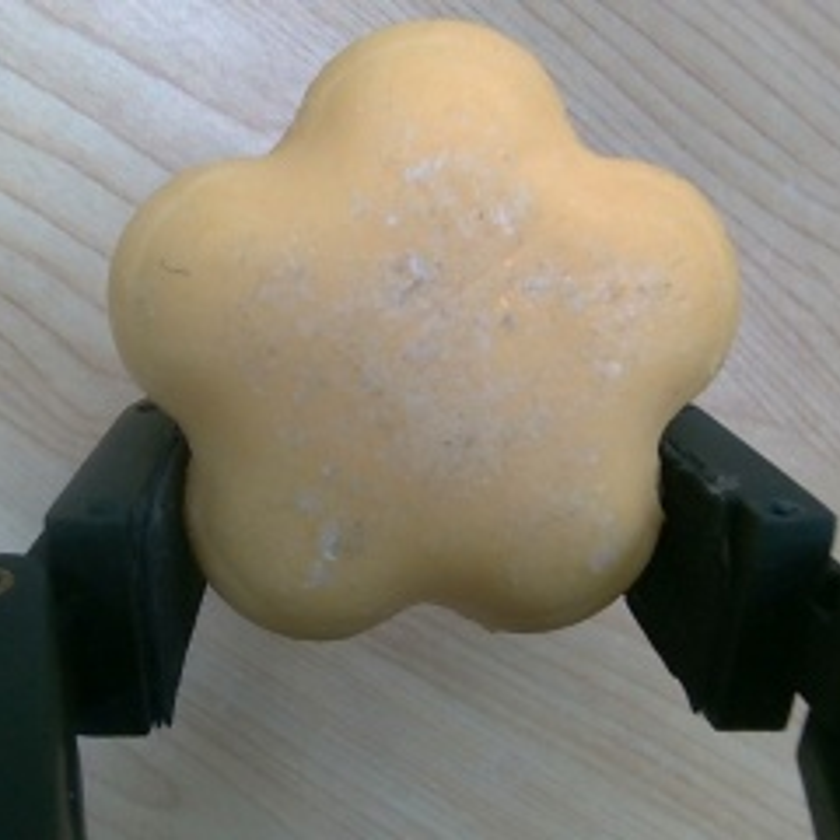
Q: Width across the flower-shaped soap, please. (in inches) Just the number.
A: 2.2
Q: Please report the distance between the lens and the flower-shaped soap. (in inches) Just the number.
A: 2.5
